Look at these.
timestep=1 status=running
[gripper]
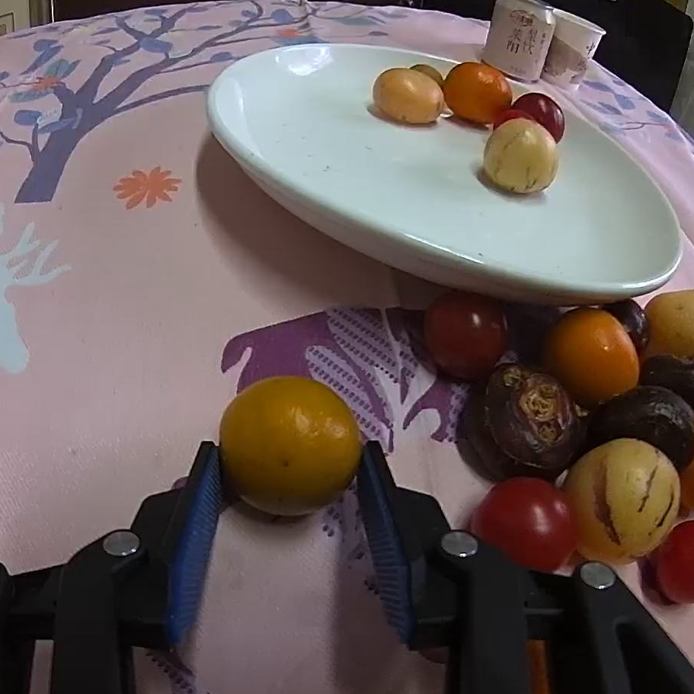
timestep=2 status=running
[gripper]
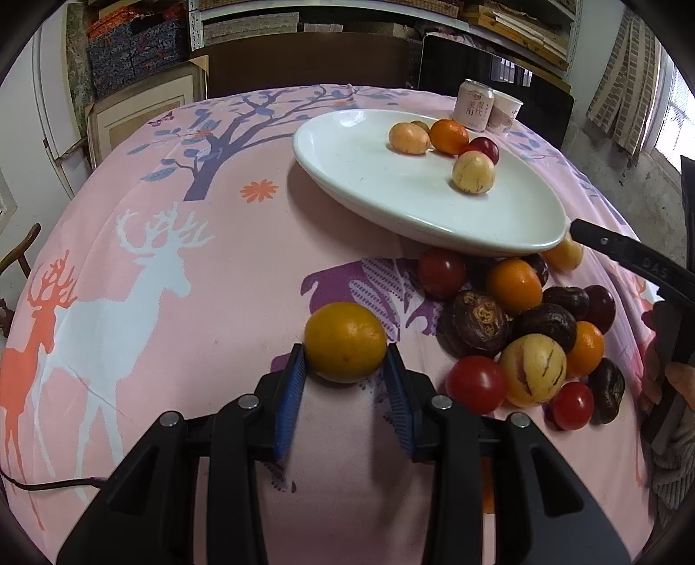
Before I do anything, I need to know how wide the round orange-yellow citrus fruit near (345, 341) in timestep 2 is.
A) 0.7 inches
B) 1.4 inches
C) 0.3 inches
B

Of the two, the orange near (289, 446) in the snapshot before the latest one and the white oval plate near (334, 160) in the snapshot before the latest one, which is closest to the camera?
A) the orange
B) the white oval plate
A

